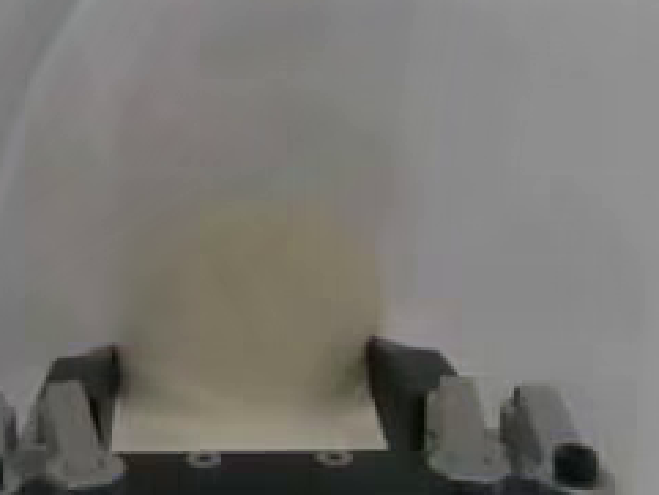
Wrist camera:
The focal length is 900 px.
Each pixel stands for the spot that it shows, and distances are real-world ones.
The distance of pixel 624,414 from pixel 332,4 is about 15.9 centimeters.
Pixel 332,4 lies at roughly 24.7 centimeters from the camera.
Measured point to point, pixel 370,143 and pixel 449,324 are 6.0 centimeters apart.
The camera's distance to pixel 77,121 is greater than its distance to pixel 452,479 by 5.3 centimeters.
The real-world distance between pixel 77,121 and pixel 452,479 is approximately 12.1 centimeters.
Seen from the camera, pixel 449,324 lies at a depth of 28.0 centimeters.
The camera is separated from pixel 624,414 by 30.2 centimeters.
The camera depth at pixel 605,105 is 28.6 centimeters.
